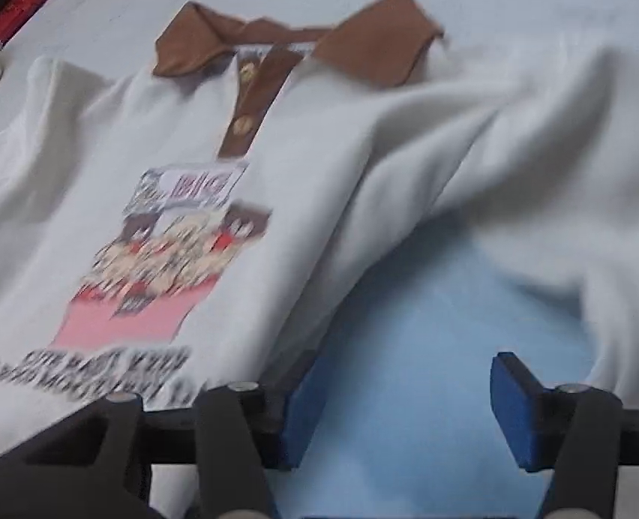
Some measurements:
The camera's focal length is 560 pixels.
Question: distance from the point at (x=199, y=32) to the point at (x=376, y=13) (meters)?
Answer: 0.148 meters

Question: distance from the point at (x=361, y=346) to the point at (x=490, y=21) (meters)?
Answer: 0.253 meters

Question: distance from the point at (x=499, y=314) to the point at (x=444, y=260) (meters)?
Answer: 0.042 meters

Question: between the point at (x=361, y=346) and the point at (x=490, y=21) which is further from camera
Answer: the point at (x=490, y=21)

